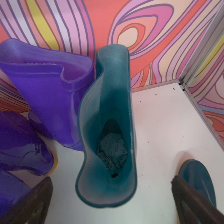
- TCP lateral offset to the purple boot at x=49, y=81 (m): left 0.09
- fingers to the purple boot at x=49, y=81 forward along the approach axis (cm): 11
